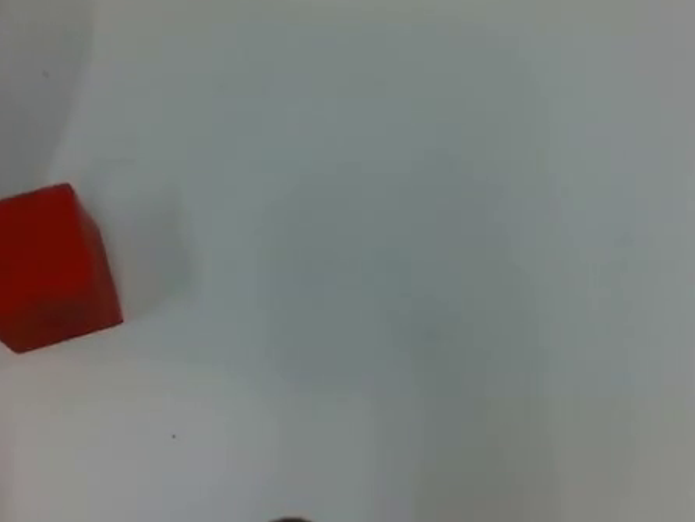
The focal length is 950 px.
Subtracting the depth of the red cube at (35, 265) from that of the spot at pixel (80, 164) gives 76 mm.
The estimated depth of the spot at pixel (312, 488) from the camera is 396 mm.
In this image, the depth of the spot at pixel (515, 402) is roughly 410 mm.
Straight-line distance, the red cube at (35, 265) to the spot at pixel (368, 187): 157 mm.
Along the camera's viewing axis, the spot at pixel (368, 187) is 456 mm out.
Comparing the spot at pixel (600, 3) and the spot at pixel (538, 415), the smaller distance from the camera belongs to the spot at pixel (538, 415).
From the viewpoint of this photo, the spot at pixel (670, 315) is 425 mm away.
